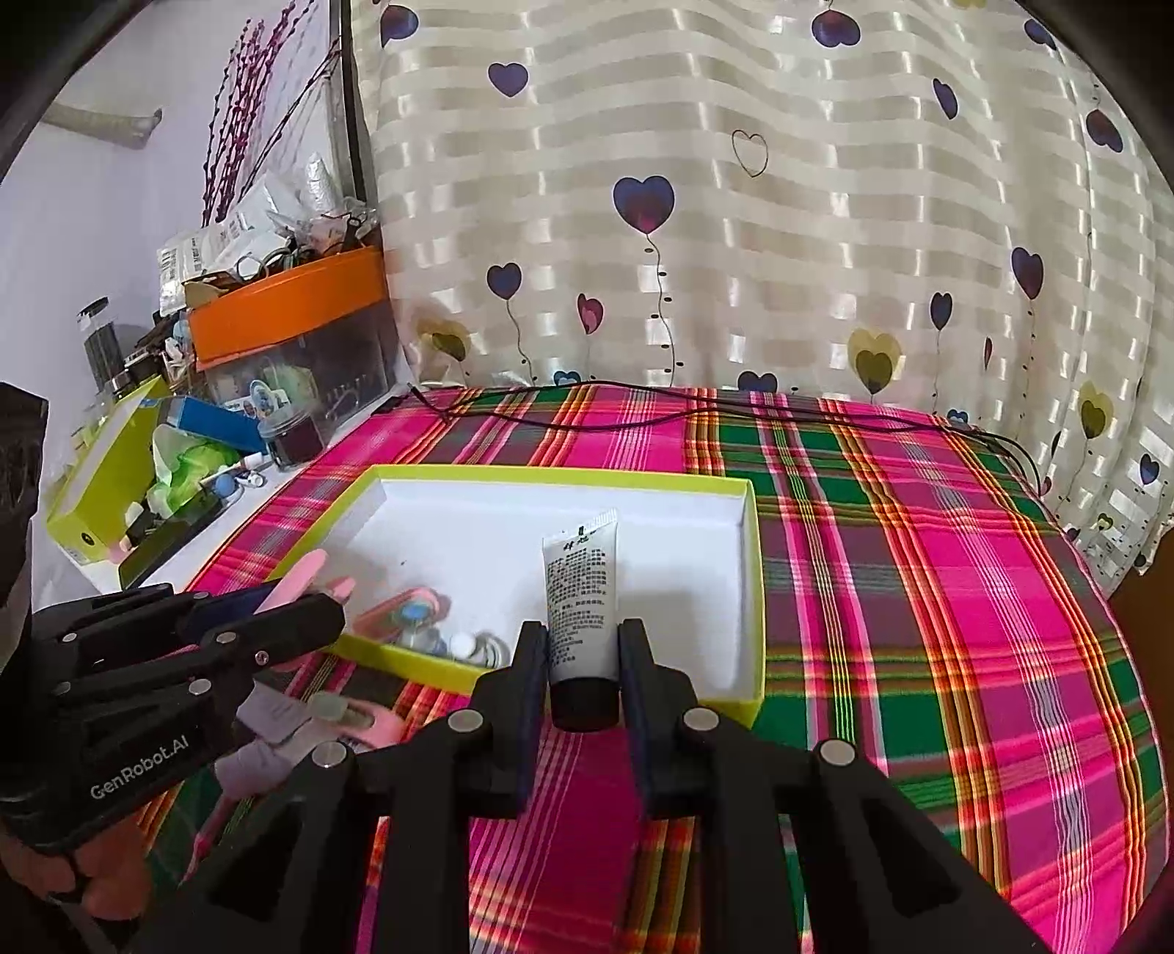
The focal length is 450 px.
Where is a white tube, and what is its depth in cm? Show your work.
Position in the image: (582, 595)
Endpoints: (546, 622), (617, 622)
Size in the image = 617 - 546 = 71 px
Real size ~ 2.0 cm
Depth = focal length * real size / size in the image = 450 * 2.0 / 71 = 12.7 cm
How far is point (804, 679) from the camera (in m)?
0.189
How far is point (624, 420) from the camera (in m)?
0.423
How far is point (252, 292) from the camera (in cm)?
35.2
